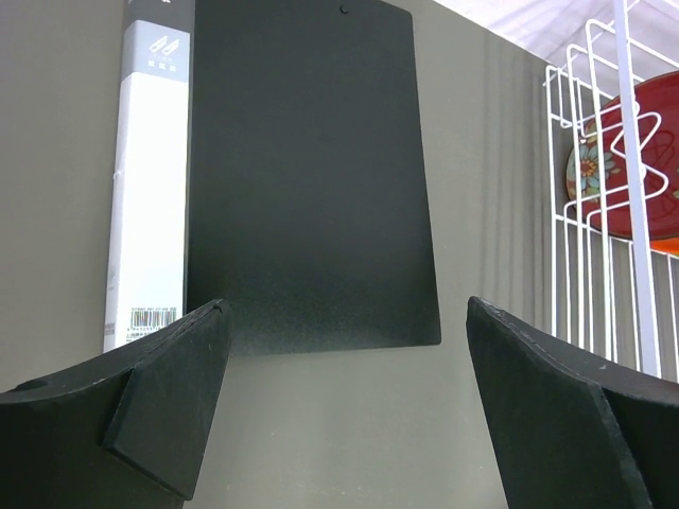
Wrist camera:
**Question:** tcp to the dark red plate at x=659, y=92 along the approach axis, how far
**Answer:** About 27.3cm.

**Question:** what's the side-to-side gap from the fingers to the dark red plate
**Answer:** 28.1cm right.

